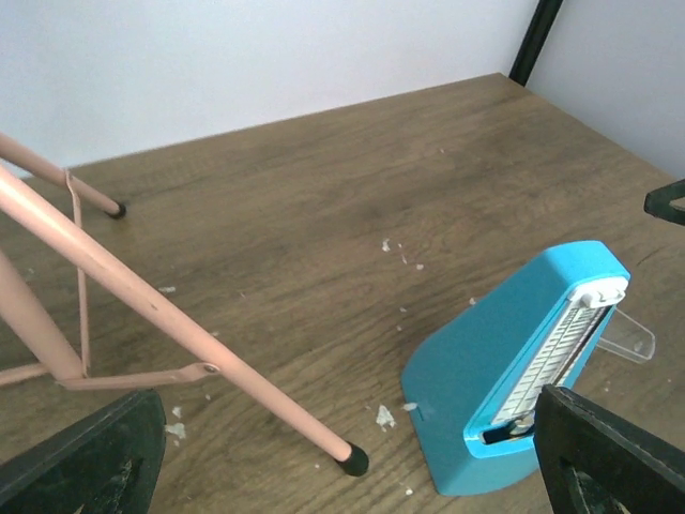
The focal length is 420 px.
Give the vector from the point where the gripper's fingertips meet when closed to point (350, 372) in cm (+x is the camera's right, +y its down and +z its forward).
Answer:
(0.3, 6.4, 27.5)

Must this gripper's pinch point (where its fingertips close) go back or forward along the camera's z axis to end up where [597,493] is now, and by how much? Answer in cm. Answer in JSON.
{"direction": "back", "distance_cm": 1.7}

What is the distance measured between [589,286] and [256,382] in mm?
183

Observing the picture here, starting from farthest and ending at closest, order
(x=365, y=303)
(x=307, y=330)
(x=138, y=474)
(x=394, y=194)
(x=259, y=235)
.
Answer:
(x=394, y=194)
(x=259, y=235)
(x=365, y=303)
(x=307, y=330)
(x=138, y=474)

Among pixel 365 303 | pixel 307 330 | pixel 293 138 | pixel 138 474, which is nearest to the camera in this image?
pixel 138 474

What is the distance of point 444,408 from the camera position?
0.976 ft

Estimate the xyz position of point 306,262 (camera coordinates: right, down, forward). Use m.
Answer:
(-0.043, 0.002, 0.449)

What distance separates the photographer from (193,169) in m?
0.532

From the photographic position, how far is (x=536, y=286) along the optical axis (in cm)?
21.6

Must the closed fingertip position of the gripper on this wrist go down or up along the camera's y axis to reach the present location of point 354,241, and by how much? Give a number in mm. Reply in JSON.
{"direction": "up", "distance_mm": 57}

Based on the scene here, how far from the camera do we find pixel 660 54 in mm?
651

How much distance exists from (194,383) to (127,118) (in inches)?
13.93

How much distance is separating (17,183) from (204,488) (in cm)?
23.8

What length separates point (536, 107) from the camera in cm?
75.2

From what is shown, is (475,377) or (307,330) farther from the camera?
(307,330)

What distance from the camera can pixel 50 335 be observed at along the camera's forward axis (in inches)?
10.14

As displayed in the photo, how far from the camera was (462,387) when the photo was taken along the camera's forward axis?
277 millimetres

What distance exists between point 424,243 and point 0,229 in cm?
45.6

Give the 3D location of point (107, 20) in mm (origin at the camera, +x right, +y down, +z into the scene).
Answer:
(-251, -252, 435)

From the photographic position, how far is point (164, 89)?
51.3 cm

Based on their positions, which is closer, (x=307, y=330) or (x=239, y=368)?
(x=239, y=368)

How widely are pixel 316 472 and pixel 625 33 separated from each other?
80.7 centimetres

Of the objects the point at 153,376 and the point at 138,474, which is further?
the point at 153,376

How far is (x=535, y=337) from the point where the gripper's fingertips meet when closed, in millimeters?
161

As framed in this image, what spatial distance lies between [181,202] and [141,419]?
444 millimetres

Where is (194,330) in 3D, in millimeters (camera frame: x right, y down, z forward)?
(-78, 36, 215)

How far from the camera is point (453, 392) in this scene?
28.7 cm
